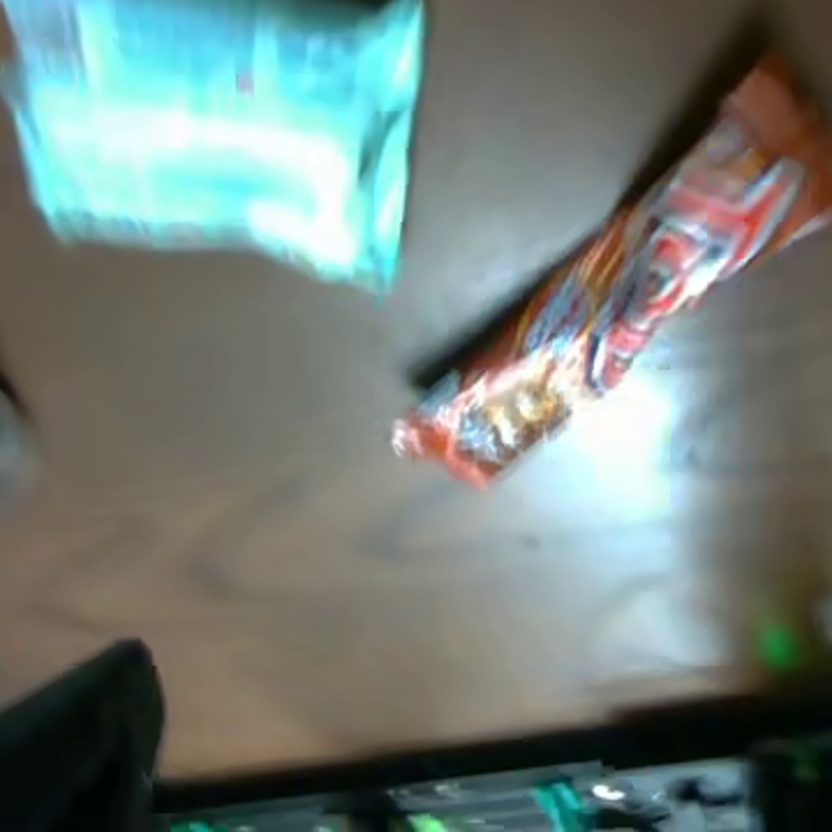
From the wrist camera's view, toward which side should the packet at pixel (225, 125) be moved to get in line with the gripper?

Right.

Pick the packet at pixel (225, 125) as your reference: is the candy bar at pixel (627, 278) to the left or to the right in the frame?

Right.

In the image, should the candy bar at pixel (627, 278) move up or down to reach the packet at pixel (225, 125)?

Up.

